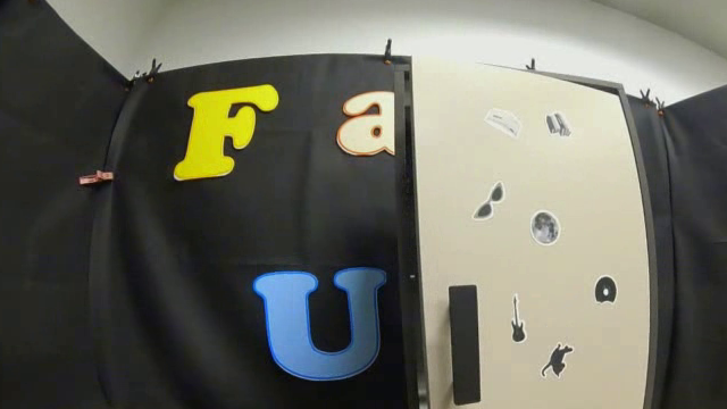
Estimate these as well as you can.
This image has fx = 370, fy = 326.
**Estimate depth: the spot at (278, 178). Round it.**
Roughly 93 cm

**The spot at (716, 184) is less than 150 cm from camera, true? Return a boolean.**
True

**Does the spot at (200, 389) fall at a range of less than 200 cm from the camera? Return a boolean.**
True

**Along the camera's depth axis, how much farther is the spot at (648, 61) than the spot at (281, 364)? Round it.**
Roughly 29 cm

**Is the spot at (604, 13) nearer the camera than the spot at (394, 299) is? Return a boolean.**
False

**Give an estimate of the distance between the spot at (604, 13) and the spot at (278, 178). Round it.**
Roughly 159 cm

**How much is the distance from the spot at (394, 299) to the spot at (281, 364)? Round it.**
Roughly 34 cm

